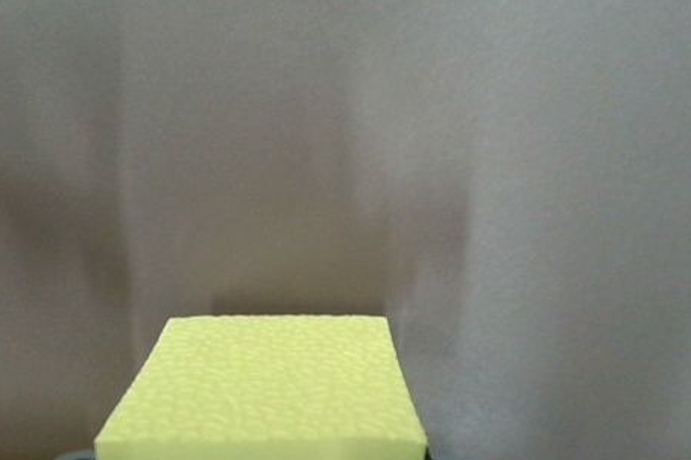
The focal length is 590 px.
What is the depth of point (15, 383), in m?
0.178
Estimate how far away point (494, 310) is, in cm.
16.6
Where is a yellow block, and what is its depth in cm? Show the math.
Position in the image: (258, 453)
Edge pixels: (96, 447), (425, 447)
Size in the image = 425 - 96 = 329 px
Real size: about 6.1 cm
Depth = focal length * real size / size in the image = 590 * 6.1 / 329 = 10.9 cm
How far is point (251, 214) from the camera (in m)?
0.162
